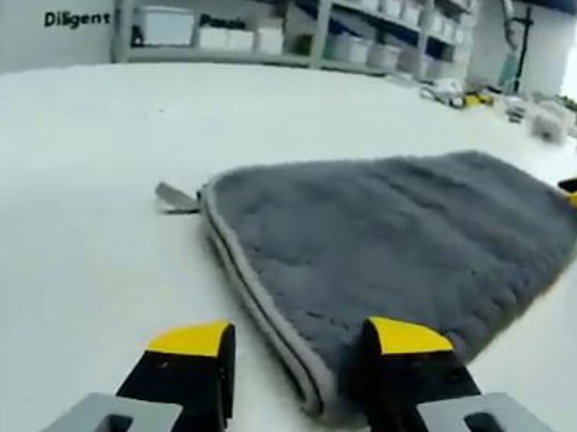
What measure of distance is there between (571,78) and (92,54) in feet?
20.954

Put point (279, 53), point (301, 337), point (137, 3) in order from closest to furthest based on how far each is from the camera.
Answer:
point (301, 337)
point (137, 3)
point (279, 53)

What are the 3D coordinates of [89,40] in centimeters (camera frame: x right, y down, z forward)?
(-149.4, -124.6, 192.0)

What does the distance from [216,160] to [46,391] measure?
0.258 meters

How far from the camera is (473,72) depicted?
4.780 meters

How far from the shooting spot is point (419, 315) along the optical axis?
0.142 metres

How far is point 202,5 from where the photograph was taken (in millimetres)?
2291

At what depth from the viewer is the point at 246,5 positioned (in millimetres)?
2507

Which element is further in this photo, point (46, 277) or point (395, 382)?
point (46, 277)

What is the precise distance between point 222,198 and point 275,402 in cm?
12.7

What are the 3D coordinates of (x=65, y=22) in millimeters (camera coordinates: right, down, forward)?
(-1633, -1325, 1729)

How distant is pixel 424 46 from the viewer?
124.65 inches

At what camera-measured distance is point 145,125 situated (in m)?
0.380

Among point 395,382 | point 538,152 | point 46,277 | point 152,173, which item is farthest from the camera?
point 538,152

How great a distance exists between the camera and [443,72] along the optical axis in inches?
157.15

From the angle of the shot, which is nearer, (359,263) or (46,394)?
(46,394)

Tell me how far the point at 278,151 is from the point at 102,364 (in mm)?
293

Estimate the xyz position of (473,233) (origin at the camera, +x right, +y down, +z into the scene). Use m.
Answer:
(0.124, 0.015, 0.204)

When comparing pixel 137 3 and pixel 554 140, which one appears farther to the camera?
pixel 137 3

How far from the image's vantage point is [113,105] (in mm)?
445

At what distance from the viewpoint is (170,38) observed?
2004 mm

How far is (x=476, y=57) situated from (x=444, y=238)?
19.994ft

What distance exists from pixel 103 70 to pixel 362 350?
89.6cm
